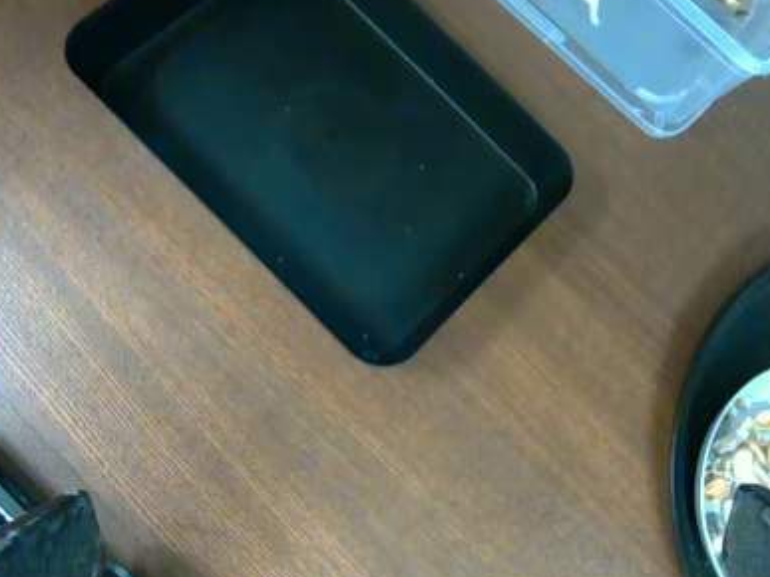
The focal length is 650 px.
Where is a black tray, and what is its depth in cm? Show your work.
Position in the image: (319, 112)
Endpoints: (218, 215), (422, 11)
Size in pixels = √((422 - 218)² + (215 - 11)²) = 288 px
Real size ≈ 19.1 cm
Depth = focal length · real size / size in pixels = 650 · 19.1 / 288 = 43.1 cm
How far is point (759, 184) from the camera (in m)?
0.476
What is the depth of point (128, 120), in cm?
39.7
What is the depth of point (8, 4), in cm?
39.8
